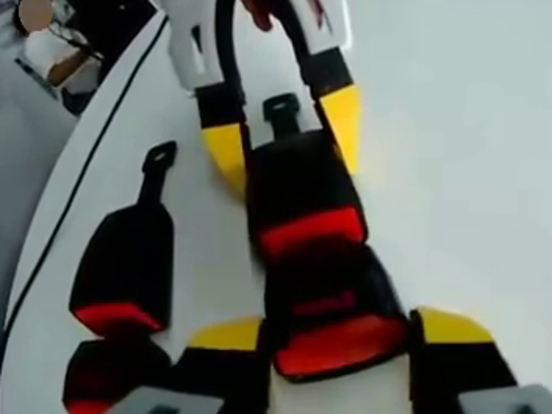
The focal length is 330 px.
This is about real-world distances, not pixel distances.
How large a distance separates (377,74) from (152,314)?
0.790 ft

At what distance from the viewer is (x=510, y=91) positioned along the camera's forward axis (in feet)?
0.65

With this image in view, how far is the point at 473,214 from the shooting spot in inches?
5.72

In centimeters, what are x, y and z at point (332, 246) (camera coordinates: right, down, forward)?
(2.3, 1.6, 13.5)

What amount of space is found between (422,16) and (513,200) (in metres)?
0.30

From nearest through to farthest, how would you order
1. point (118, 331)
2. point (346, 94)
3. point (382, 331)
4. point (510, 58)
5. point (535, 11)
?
1. point (382, 331)
2. point (118, 331)
3. point (346, 94)
4. point (510, 58)
5. point (535, 11)

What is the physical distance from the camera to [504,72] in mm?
213

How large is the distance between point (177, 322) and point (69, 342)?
0.08 m

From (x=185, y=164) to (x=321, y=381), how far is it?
0.571ft

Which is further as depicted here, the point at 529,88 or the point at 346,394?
the point at 529,88

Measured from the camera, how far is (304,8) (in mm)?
140

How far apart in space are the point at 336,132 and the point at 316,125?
6.0cm

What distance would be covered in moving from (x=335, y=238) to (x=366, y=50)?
23.0 cm

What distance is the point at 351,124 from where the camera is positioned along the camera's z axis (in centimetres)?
16.5

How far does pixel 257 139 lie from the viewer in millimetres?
232

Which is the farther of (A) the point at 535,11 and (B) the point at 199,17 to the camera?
(A) the point at 535,11

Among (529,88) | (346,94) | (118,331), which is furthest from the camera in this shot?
(529,88)

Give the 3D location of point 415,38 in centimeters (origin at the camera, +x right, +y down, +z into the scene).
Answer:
(13.8, -17.2, 28.3)

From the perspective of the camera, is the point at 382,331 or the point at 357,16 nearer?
the point at 382,331

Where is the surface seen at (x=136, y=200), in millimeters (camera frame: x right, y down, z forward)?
(-100, -2, 223)

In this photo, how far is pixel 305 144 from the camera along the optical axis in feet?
0.56

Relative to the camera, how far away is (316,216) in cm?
13.4

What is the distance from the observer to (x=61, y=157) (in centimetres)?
31.8
